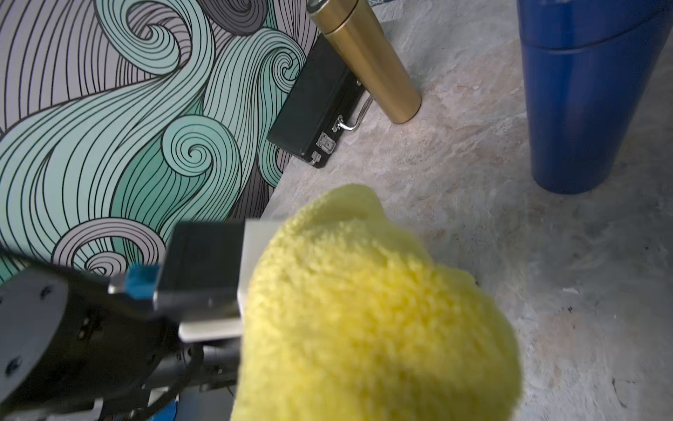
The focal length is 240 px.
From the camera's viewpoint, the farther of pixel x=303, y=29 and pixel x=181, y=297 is pixel x=303, y=29.
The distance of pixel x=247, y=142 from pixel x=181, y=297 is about 24 inches.
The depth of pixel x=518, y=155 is 12 inches.
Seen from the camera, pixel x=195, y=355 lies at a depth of 6 inches.
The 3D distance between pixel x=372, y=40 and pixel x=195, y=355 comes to 14 inches.
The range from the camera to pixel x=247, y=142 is 24 inches.
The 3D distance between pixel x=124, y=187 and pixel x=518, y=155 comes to 28 inches.
